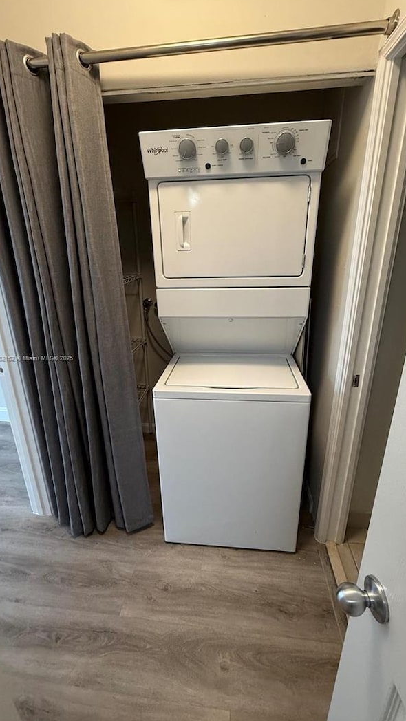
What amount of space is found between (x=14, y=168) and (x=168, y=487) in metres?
1.47

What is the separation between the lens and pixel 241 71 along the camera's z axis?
1.27 meters

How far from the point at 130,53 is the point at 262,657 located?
7.17 feet

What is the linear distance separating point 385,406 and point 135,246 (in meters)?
1.77

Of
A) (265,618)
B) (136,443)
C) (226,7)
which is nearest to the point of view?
(226,7)

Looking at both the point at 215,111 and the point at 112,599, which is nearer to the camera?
the point at 112,599

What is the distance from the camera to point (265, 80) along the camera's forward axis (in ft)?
4.17

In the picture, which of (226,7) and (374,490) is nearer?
(226,7)

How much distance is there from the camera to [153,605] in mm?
1529

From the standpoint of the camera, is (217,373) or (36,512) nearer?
(217,373)

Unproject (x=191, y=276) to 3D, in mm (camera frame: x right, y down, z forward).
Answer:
(-50, -375, 1589)

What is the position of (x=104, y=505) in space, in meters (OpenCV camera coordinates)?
(-0.51, 0.76, 1.88)

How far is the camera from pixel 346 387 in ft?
4.95

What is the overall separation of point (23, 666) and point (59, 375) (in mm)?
1098

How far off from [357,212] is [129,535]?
1.85 meters

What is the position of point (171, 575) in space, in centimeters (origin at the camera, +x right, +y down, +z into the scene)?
(-15, 99, 166)

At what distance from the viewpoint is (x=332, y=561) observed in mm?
1687

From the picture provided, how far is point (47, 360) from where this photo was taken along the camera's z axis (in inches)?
62.7

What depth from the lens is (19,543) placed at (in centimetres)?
187

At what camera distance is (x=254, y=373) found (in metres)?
1.66

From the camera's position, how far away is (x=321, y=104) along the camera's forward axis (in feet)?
6.50

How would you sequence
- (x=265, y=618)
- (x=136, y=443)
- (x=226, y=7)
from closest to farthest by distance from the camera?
1. (x=226, y=7)
2. (x=265, y=618)
3. (x=136, y=443)

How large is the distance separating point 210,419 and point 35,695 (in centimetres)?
114
